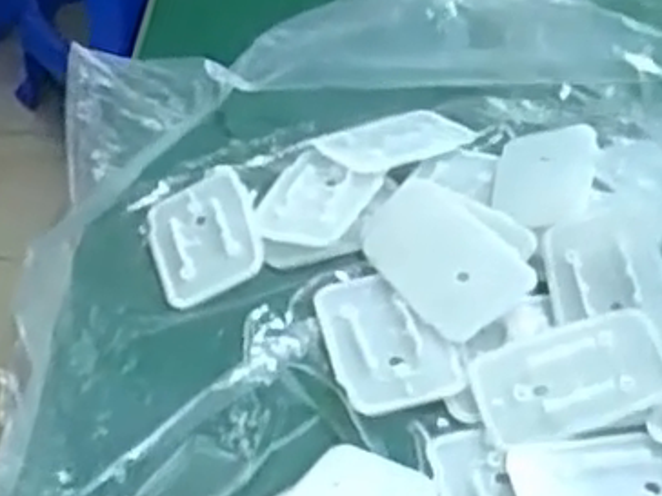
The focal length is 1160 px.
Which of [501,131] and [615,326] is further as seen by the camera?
[501,131]

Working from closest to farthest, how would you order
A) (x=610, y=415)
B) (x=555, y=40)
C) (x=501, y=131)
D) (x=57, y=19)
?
(x=610, y=415), (x=555, y=40), (x=501, y=131), (x=57, y=19)

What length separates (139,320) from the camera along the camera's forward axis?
0.452 m

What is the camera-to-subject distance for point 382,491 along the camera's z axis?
14.78 inches

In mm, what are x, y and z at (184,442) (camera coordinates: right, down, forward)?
(-47, 63, 380)

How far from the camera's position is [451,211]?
46.5 cm

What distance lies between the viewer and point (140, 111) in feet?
1.536

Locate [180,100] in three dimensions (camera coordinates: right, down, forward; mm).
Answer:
(-58, -57, 453)

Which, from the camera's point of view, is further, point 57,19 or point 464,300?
point 57,19

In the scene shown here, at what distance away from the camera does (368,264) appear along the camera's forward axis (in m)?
0.457

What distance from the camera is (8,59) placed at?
1.742m

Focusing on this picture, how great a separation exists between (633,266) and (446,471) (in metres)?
0.105

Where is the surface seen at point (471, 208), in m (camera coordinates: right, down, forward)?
(0.056, -0.016, 0.461)

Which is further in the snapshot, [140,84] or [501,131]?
[501,131]

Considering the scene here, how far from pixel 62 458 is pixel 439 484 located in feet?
0.394

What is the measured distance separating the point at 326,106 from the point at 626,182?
0.450ft

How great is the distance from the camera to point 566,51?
42.0cm

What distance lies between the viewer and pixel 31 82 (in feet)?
5.658

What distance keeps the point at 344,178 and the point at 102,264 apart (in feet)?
0.348

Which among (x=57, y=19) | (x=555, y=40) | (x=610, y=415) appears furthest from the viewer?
(x=57, y=19)

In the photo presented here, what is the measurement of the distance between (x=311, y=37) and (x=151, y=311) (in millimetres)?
132

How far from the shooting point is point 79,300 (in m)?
0.463

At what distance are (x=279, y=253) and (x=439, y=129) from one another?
0.102 m
